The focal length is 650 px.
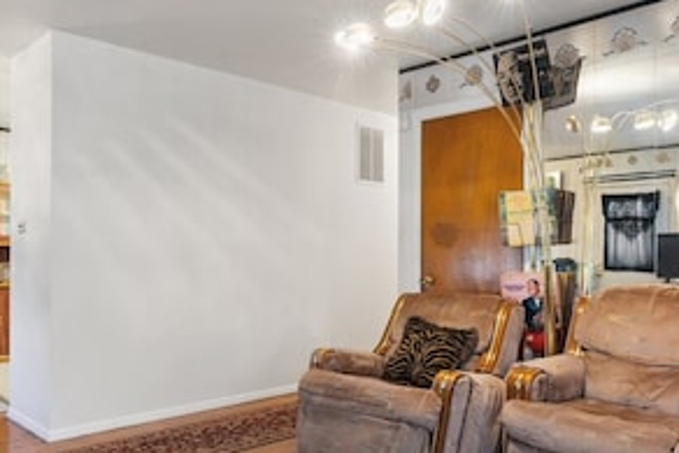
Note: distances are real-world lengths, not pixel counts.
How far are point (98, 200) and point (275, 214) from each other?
1.49 meters

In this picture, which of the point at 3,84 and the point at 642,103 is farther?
the point at 3,84

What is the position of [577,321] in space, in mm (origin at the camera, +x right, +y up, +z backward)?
(1235, -505, -3413)

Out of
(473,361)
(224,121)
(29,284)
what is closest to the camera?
(473,361)

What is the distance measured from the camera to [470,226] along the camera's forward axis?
4.32 meters

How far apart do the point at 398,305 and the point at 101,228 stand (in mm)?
1960

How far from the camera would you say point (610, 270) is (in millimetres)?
3630

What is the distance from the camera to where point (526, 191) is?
154 inches

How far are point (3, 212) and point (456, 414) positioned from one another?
5.60 metres

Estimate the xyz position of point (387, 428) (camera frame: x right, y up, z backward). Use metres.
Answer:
(0.23, -0.98, -3.10)

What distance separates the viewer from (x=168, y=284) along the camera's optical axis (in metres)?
4.48

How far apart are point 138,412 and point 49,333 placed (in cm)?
83

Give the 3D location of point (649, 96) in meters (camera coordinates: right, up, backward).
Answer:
(1.65, 0.69, -3.57)

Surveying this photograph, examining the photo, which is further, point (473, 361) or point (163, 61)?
point (163, 61)

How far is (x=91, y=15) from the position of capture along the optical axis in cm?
374

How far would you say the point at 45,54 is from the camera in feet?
13.2

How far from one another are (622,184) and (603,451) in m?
1.59

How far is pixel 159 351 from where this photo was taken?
4402mm

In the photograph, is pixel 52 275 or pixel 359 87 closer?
pixel 52 275

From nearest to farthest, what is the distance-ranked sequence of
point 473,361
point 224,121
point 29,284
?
point 473,361 < point 29,284 < point 224,121

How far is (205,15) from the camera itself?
3776mm

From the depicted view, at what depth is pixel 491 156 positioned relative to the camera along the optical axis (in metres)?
4.25

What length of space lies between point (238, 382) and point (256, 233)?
115cm
